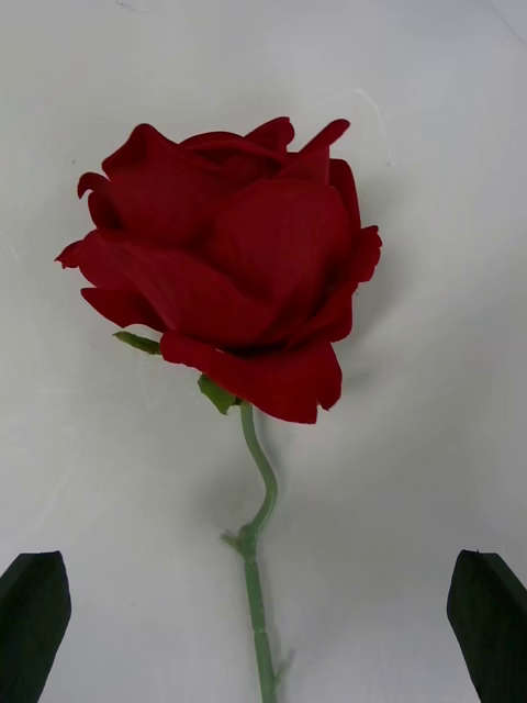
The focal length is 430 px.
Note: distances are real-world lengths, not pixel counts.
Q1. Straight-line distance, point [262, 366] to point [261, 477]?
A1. I get 0.076 metres.

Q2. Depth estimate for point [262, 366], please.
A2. About 0.112 metres.

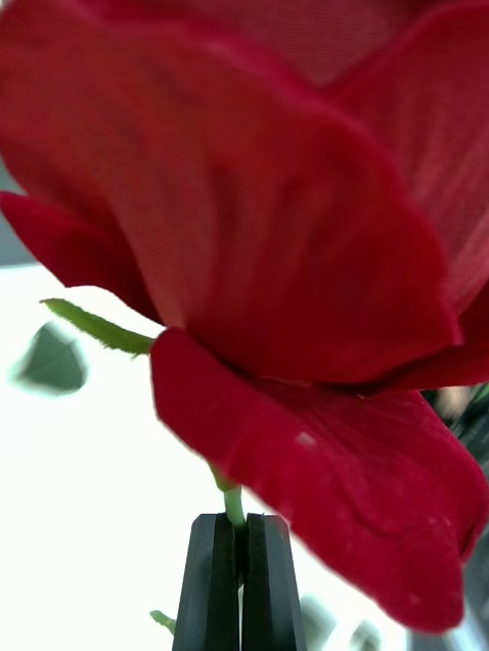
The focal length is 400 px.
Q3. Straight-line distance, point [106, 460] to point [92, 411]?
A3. I get 0.063 metres.

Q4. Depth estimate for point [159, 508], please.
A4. About 0.436 metres.

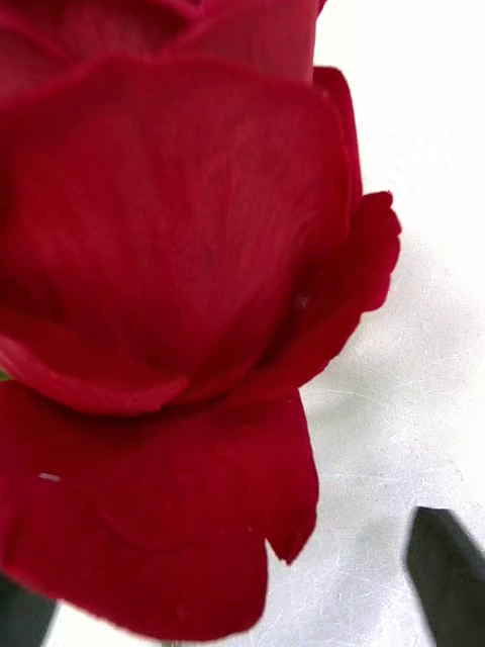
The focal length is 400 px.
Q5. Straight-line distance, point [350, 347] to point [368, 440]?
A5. I get 0.028 metres.

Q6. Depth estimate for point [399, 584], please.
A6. About 0.120 metres.

